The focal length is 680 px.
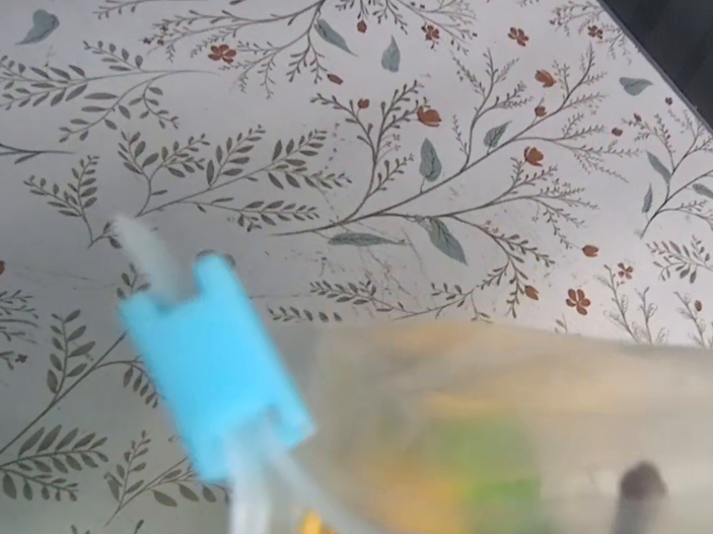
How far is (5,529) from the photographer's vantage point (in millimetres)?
305

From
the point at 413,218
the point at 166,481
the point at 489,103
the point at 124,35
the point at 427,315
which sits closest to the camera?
the point at 166,481

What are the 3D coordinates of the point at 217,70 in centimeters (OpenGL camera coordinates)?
(-7.5, 10.7, -44.2)

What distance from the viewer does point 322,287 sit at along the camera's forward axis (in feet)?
1.250

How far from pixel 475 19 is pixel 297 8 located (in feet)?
0.420

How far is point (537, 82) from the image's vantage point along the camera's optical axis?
0.492 m

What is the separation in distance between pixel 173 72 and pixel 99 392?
0.185 m

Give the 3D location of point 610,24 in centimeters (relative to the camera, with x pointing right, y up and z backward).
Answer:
(21.1, 18.8, -54.3)

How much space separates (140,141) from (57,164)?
41 millimetres

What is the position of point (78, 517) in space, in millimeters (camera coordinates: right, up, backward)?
(-109, -97, -310)

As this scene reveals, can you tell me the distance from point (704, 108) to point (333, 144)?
36.2 centimetres

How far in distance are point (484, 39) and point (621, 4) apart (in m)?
0.205

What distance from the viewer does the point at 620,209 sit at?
17.58 inches

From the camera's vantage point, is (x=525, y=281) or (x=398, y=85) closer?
(x=525, y=281)

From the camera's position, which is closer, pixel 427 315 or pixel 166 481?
pixel 166 481

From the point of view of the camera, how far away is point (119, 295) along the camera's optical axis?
36.1 cm

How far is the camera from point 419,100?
461 mm

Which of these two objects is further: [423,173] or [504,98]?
[504,98]

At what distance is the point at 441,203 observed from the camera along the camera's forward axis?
0.423 m

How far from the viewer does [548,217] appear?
431mm

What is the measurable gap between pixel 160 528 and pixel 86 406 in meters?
0.061

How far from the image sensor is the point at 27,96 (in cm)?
40.9

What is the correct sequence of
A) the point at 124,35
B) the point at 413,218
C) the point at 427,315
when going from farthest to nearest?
the point at 124,35, the point at 413,218, the point at 427,315
